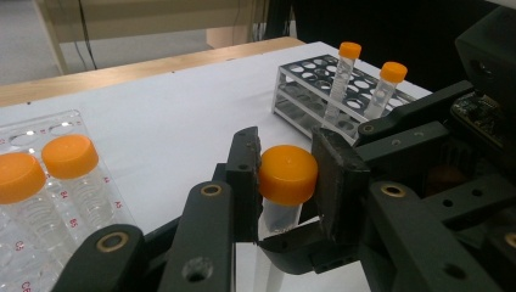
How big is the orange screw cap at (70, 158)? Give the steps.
Real size ≈ 2.1 cm
Edges: (60, 137), (79, 176)
Size in the image = √((79 − 60)² + (176 − 137)²) = 43 px
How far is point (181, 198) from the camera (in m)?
0.254
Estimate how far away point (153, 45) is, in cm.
213.9
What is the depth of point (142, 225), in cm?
22.7
